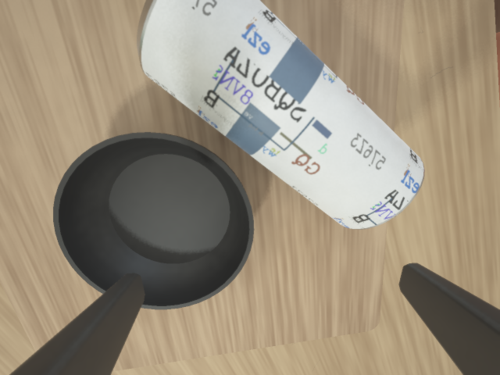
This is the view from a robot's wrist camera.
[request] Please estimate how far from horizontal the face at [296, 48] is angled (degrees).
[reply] 42
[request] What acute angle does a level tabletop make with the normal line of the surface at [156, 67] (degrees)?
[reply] 38
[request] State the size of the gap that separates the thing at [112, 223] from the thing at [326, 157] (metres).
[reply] 0.01
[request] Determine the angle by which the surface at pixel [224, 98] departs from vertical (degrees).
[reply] 58
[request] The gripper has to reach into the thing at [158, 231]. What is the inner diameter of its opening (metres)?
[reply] 0.10
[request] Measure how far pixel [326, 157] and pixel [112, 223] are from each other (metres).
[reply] 0.13
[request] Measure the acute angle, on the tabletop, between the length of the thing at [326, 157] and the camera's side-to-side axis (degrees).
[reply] 38
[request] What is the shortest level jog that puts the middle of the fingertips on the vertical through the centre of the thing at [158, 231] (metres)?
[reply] 0.05
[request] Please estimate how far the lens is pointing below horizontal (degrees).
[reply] 73
